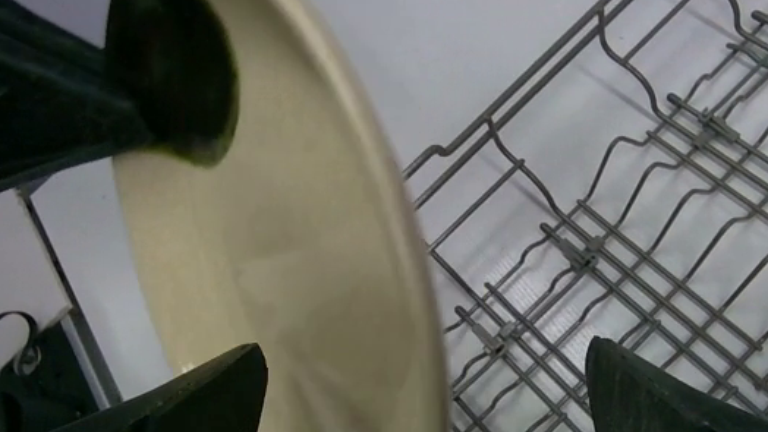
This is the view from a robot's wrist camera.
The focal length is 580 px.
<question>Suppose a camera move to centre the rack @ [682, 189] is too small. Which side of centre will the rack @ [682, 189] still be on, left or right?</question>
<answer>right</answer>
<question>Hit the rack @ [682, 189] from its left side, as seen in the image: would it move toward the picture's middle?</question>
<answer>no</answer>
